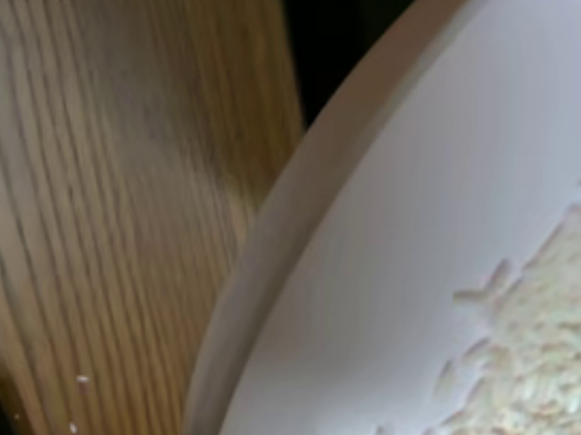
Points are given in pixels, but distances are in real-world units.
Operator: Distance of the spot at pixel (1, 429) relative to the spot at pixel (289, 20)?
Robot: 22.2 centimetres
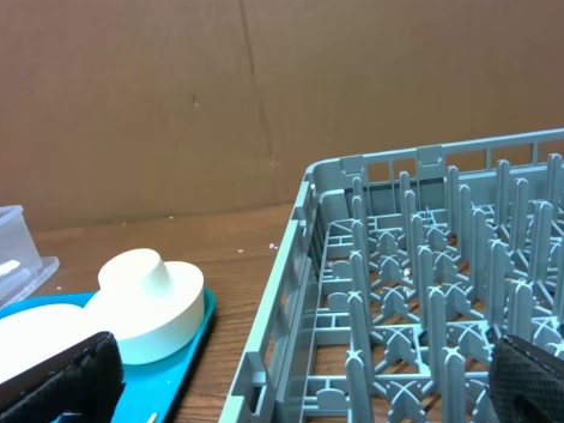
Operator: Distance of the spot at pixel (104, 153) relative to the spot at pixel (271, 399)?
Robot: 59.5 centimetres
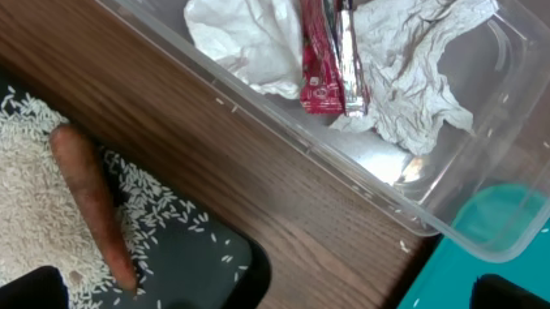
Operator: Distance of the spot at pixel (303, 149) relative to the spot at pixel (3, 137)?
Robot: 21.0 centimetres
